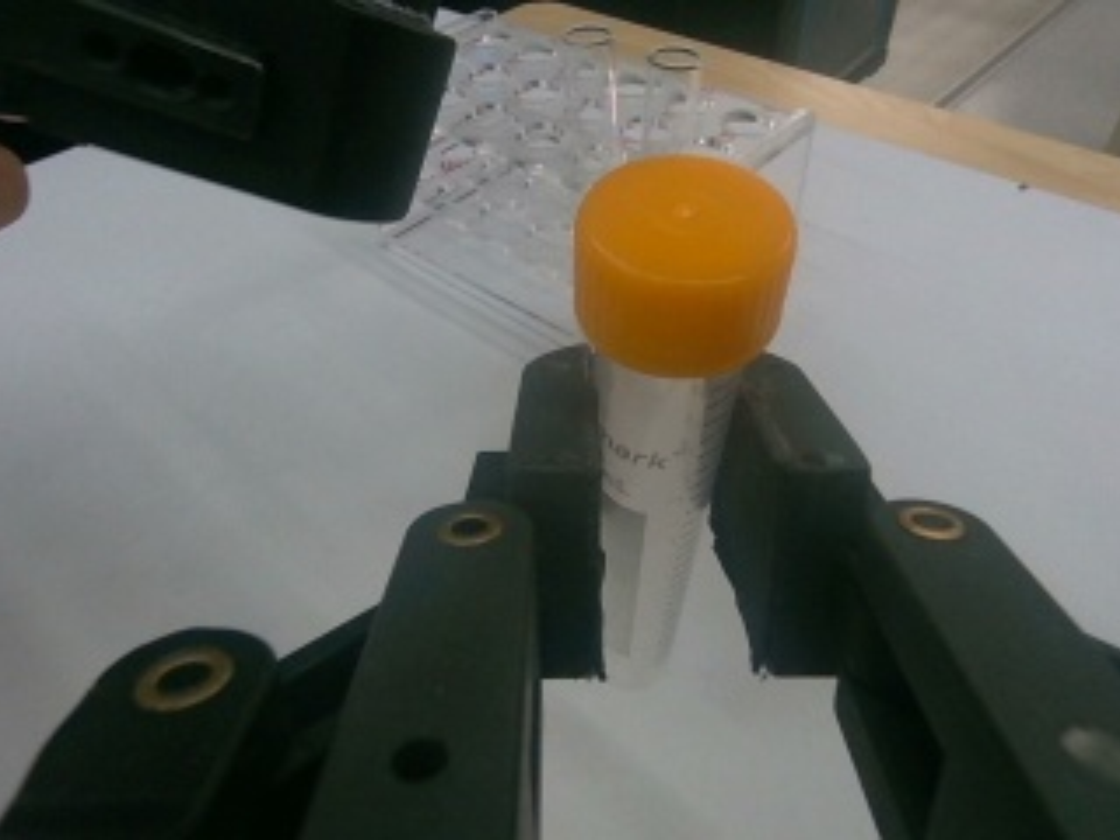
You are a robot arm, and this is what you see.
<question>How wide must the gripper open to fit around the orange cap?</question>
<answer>My estimate is 1.7 centimetres.</answer>
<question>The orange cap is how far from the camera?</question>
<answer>I'd say 6.0 centimetres.</answer>
